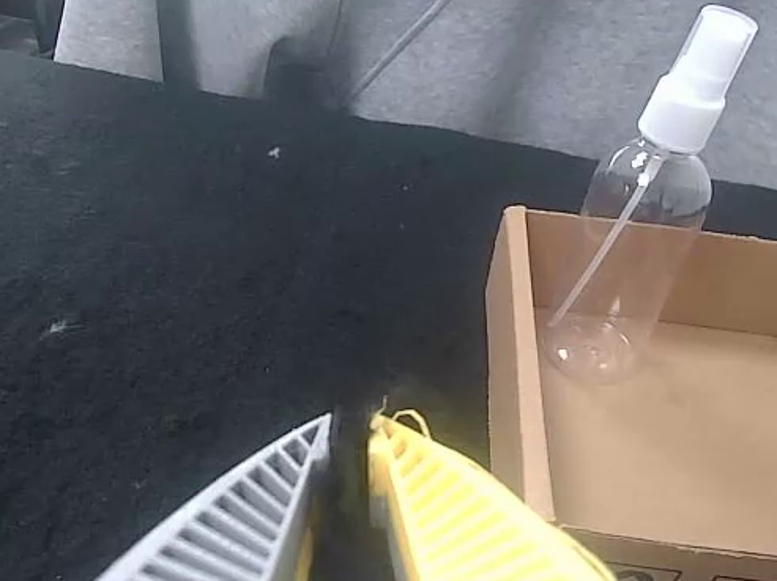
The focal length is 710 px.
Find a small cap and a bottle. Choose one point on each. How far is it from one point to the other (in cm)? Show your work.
Small cap: pixel (684, 109), depth: about 23.7 cm
Bottle: pixel (653, 181), depth: about 25.3 cm
Gap across the image: about 2.2 cm
Depth gap = 25.3 - 23.7 = 1.6 cm
Total distance = sqrt(gap across the image^2 + depth gap^2) = sqrt(2.2^2 + 1.6^2) = 2.7 cm
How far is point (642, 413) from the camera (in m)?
0.291
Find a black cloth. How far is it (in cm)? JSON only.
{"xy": [158, 292], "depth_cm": 32.4}
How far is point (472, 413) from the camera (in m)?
0.292
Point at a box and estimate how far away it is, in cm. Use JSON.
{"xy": [750, 479], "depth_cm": 27.2}
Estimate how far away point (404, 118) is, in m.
0.532
